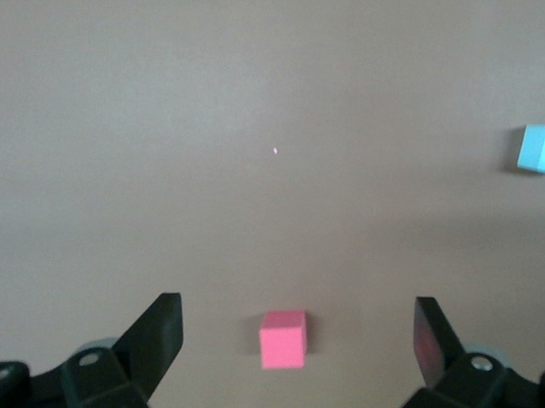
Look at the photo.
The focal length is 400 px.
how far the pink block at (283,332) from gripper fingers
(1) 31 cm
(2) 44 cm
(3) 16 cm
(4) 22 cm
(2)
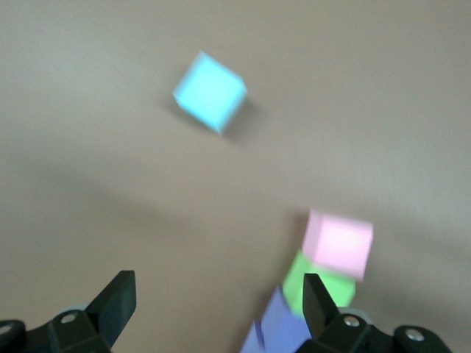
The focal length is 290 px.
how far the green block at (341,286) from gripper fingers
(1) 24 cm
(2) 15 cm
(1)
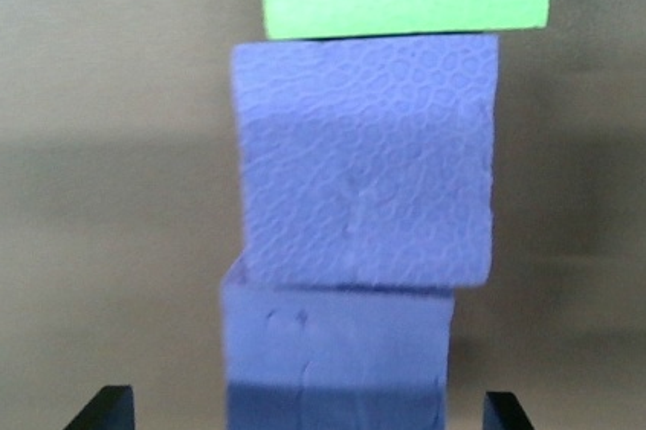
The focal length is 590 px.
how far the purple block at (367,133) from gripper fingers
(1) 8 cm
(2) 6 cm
(1)
